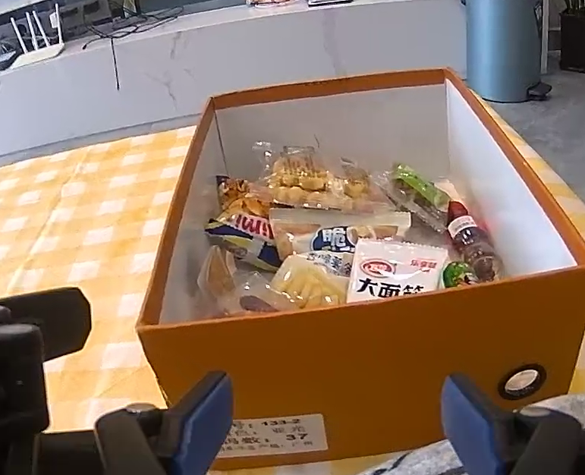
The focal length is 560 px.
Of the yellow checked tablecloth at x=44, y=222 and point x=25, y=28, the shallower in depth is the yellow checked tablecloth at x=44, y=222.
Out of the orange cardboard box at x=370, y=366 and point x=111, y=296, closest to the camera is the orange cardboard box at x=370, y=366.
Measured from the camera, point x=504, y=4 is 1.47 m away.
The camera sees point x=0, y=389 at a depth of 0.08 m.
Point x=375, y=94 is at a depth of 0.47 m.
